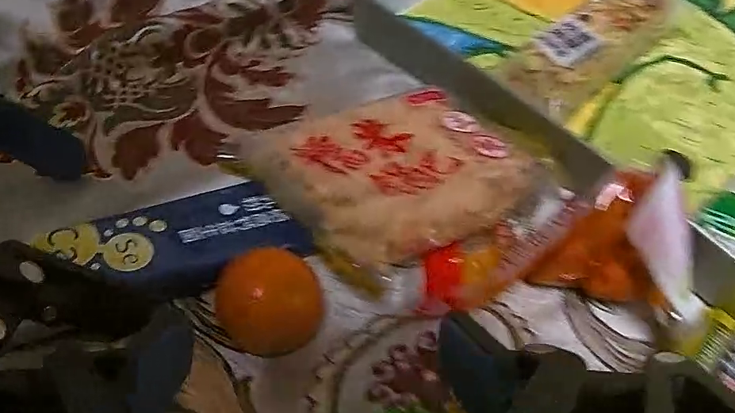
- Is the small orange at (x=267, y=300) too wide to go between the gripper's fingers at their full opening of 5 centimeters?
(A) Yes
(B) No
- (B)
- where is the blue packet at (x=170, y=250) relative to the small orange at (x=267, y=300) in camera left/right, up/down, forward/back terms?
(A) 3.3 centimeters to the right, 1.3 centimeters up, 1.3 centimeters forward
(B) 3.3 centimeters to the left, 1.3 centimeters up, 1.3 centimeters forward
- (B)
